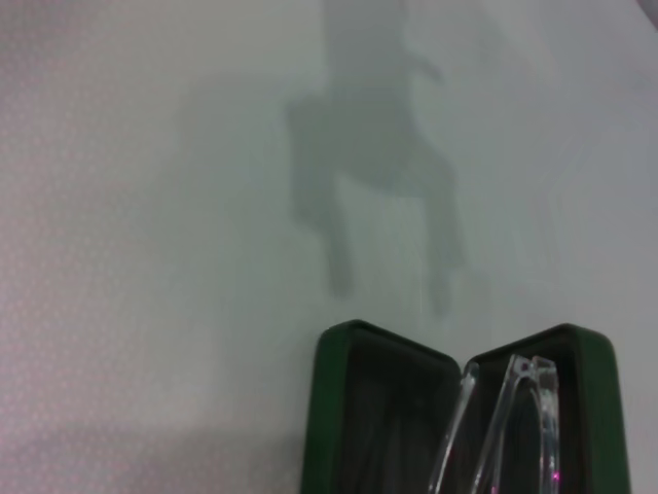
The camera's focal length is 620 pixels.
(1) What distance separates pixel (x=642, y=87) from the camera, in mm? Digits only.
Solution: 551
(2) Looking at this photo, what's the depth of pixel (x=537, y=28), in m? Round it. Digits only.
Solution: 0.45
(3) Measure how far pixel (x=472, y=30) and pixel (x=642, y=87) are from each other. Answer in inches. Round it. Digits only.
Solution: 10
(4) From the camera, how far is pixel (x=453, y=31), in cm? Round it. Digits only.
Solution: 36
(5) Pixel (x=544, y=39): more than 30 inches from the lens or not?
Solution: Nope.
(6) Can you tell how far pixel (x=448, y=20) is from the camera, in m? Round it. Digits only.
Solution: 0.36
